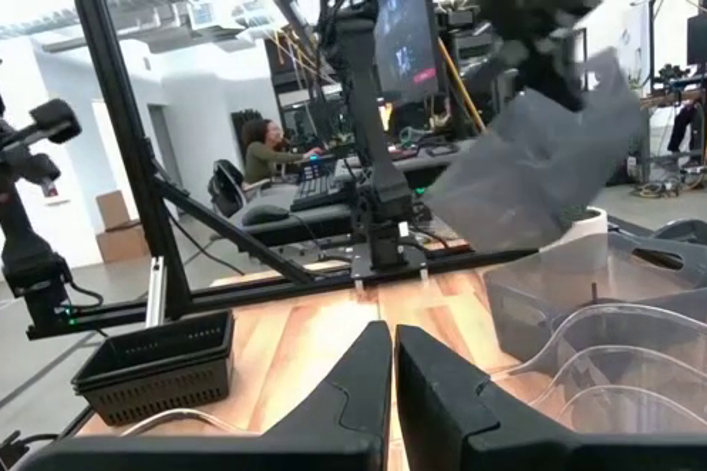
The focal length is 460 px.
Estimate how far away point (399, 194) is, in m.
0.722
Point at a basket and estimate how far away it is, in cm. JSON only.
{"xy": [158, 370], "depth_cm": 47.4}
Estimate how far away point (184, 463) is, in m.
0.035
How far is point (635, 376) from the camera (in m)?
0.384
